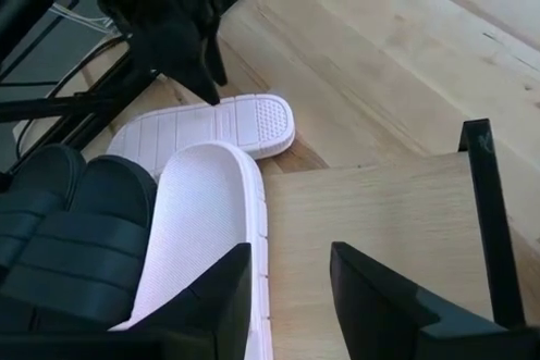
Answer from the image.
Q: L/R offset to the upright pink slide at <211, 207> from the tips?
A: left 4.3 cm
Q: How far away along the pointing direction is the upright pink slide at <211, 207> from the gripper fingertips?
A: 11.7 cm
